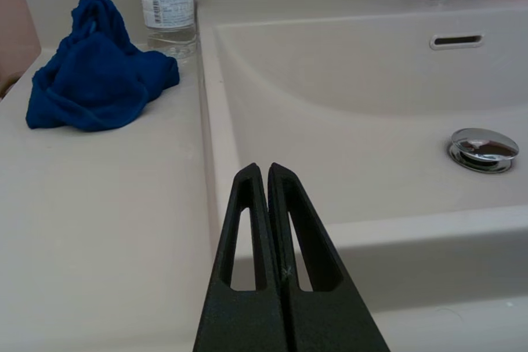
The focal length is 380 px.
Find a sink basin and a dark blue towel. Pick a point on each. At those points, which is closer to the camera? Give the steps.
Sink basin: pixel (342, 100), depth ≈ 46.8 cm
Dark blue towel: pixel (100, 80), depth ≈ 35.1 cm
Depths: 35.1 < 46.8
Answer: dark blue towel
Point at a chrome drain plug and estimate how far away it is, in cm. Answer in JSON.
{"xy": [484, 149], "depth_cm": 41.3}
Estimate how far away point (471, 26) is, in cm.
44.7
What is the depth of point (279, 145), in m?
0.41
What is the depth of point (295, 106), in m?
0.46
